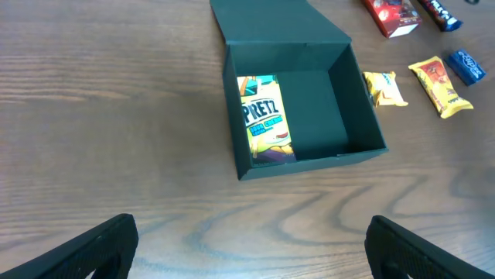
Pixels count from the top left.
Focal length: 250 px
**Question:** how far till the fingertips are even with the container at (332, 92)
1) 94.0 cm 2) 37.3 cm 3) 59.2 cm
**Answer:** 2

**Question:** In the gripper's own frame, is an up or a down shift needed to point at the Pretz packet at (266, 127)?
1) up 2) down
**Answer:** 2

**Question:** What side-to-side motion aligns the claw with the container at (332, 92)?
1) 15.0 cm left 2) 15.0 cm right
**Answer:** 2

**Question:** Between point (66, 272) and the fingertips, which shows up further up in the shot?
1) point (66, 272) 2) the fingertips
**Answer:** 2

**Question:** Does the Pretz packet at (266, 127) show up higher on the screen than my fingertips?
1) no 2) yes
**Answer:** 2

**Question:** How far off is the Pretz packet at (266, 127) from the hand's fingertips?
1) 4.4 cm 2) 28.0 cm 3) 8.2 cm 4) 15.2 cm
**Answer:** 2

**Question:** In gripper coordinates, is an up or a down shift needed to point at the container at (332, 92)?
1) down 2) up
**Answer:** 1

